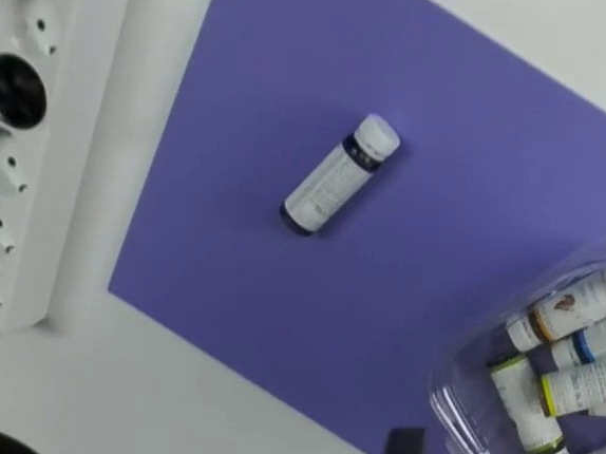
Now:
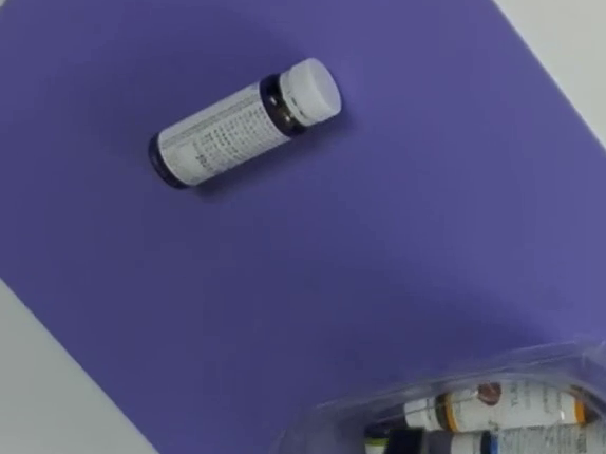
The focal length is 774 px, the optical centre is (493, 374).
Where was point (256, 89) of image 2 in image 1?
[340, 148]
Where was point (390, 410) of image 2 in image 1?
[497, 340]
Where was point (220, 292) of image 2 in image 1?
[354, 303]
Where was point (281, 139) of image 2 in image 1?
[367, 176]
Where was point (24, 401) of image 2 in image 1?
[238, 435]
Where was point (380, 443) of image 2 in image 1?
[501, 368]
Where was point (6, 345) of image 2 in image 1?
[215, 397]
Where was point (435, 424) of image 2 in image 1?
[536, 340]
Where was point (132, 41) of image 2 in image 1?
[246, 147]
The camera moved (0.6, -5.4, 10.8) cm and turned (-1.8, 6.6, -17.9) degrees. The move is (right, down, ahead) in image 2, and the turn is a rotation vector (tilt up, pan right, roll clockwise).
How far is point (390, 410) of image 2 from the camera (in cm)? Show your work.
Match in image 1: (497, 340)
Lens distortion: small
With the camera's turn undone = (497, 340) rotated by (1.8, -6.6, 17.9) degrees = (423, 305)
Disparity in y = 305 - 410 = -105 px
Pixels from centre = 305 - 374 = -69 px
Depth = (focal length * move down - pixels from centre * move ahead) / disparity = (774 * (-5.4) - (-69) * 10.8) / (-105) = (-4179.6 - (-745.2)) / (-105) = -3434.4 / (-105) = 32.7 cm
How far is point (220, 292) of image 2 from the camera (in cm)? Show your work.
Match in image 1: (354, 303)
Lens distortion: small
With the camera's turn undone = (354, 303) rotated by (1.8, -6.6, 17.9) degrees = (294, 222)
Disparity in x = 294 - 220 = 74 px
Pixels from centre = 294 - 493 = -199 px
Depth = (focal length * move right - pixels from centre * move ahead) / disparity = (774 * 0.6 - (-199) * 10.8) / 74 = (464.4 - (-2149.2)) / 74 = 2613.6 / 74 = 35.3 cm
